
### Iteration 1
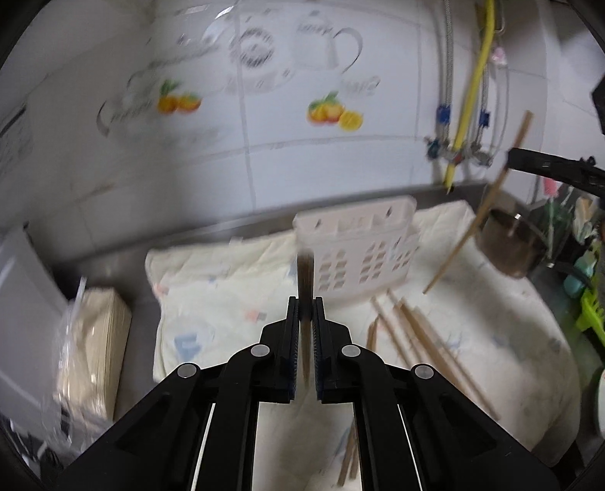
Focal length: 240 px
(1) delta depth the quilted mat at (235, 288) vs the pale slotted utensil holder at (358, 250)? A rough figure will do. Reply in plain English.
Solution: I'd say 0.09 m.

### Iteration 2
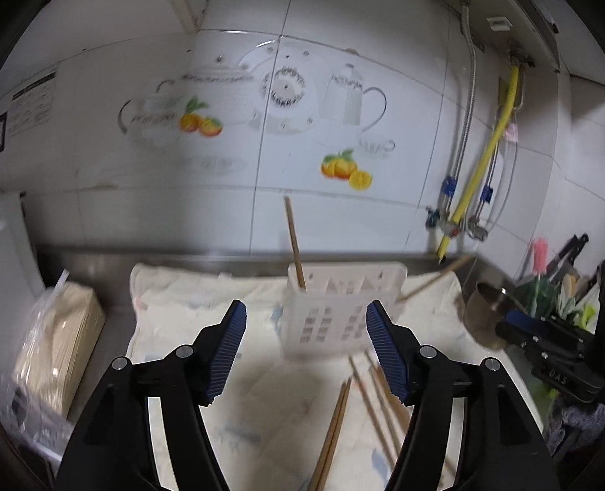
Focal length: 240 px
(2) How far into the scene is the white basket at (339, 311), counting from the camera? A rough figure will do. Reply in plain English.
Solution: 0.30 m from the camera.
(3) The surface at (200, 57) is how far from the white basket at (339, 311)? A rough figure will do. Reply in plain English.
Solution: I get 0.41 m.
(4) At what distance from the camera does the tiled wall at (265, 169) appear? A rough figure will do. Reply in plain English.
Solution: It's about 0.35 m away.
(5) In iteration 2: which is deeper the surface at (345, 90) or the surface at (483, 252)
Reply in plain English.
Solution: The more distant is the surface at (483, 252).
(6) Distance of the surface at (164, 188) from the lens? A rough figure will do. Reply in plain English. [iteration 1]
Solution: Looks like 0.32 m.

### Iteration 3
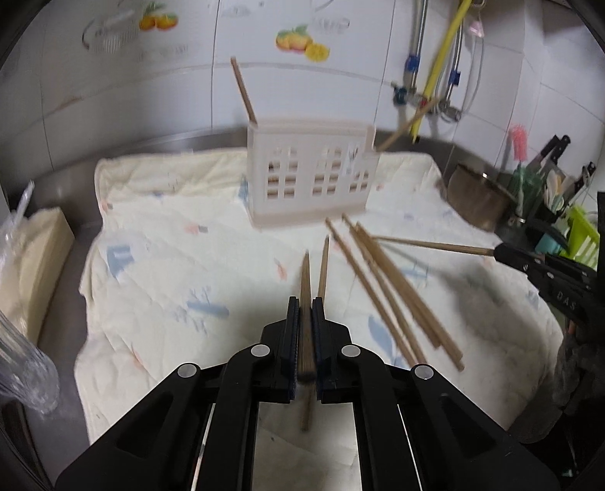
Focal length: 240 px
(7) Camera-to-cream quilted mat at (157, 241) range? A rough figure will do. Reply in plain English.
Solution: Maybe 0.28 m.
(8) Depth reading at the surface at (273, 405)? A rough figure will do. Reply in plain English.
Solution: 0.16 m, roughly.
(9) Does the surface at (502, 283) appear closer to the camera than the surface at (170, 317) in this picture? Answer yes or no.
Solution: No
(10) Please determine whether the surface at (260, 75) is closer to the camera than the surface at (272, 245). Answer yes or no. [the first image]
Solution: Yes
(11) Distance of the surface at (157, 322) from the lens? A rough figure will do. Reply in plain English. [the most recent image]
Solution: Maybe 0.20 m.
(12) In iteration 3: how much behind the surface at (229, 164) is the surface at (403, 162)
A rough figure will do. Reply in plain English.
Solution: The gap is 0.15 m.
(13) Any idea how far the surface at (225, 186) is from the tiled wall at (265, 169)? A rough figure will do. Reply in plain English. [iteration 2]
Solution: Around 0.07 m.
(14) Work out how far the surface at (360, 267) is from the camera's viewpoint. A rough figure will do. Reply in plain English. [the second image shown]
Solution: Close to 0.36 m.
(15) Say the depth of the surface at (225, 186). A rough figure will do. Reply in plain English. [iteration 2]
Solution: I'd estimate 0.34 m.
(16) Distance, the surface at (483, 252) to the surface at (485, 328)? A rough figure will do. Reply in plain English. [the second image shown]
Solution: Roughly 0.29 m.
